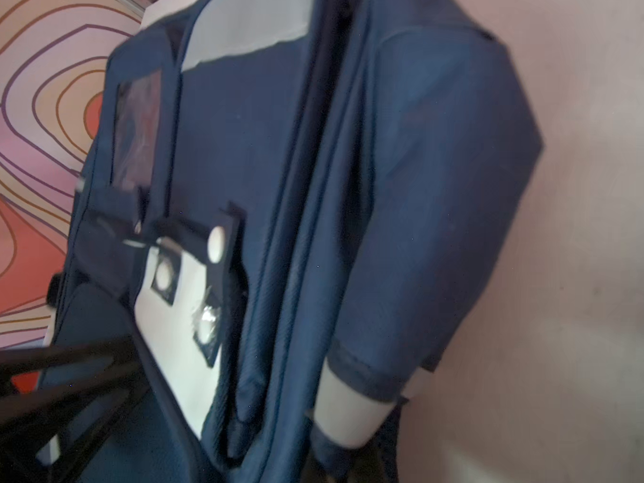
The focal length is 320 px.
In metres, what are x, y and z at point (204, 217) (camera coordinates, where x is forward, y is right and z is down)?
(0.153, -0.053, -0.010)

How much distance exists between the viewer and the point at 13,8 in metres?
0.461

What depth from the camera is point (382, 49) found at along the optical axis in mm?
80

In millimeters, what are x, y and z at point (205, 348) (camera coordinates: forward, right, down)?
(141, -48, 42)

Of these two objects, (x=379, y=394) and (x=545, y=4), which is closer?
(x=379, y=394)

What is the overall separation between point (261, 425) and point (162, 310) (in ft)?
0.286

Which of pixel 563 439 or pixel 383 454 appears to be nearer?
pixel 383 454

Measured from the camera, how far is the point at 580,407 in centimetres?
8.9

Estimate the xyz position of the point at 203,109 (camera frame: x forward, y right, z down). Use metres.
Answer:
(0.161, -0.057, -0.060)

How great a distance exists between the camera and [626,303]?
85 mm

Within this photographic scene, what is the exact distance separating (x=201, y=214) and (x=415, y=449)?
0.431 ft

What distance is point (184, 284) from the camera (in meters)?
0.161

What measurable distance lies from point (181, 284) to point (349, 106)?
11.9cm

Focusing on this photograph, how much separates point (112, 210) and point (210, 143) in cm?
16.1

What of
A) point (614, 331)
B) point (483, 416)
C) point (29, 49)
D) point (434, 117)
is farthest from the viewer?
point (29, 49)

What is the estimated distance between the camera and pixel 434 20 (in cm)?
7.3

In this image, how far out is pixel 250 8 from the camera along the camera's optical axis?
13.6 cm

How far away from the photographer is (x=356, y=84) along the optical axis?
0.088 meters

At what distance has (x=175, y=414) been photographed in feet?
0.516

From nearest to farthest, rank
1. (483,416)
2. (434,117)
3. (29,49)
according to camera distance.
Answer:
1. (434,117)
2. (483,416)
3. (29,49)

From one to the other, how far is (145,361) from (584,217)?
208 mm

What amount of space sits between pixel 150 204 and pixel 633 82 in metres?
0.238

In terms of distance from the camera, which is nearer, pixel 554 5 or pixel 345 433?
pixel 345 433
